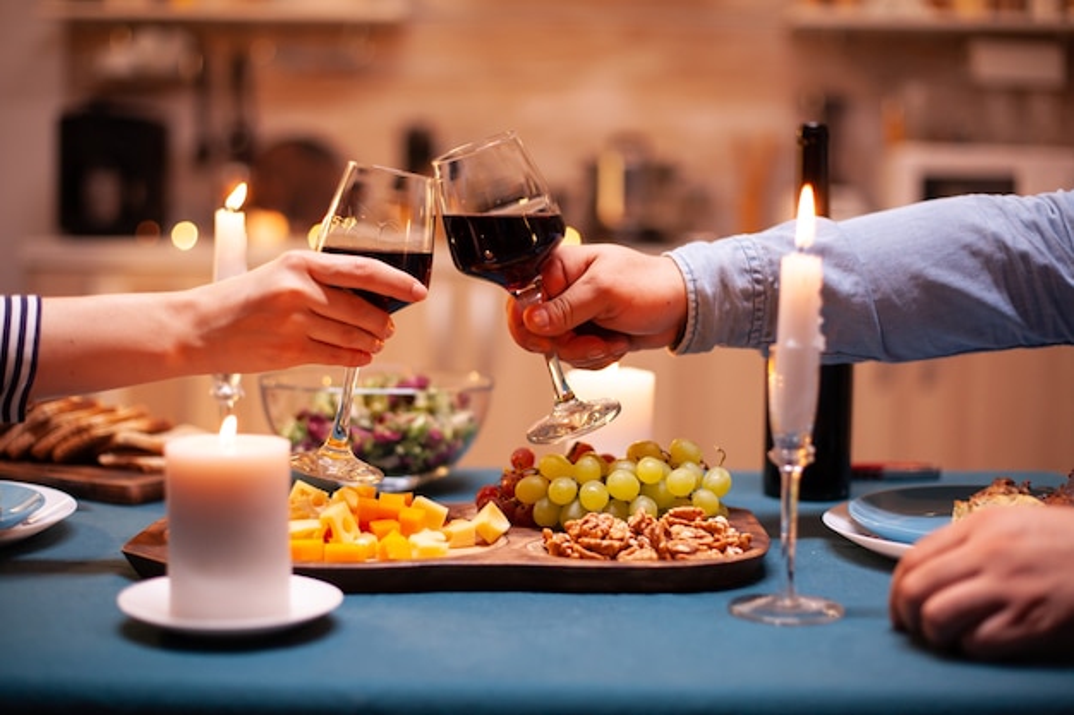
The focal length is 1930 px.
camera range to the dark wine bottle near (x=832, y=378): 1.7 metres
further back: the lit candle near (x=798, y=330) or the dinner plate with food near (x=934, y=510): The dinner plate with food
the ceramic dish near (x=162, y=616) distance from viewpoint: 1.2 metres
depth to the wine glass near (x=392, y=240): 1.4 metres
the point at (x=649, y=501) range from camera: 1.4 metres
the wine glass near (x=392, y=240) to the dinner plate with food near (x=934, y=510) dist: 0.5 metres
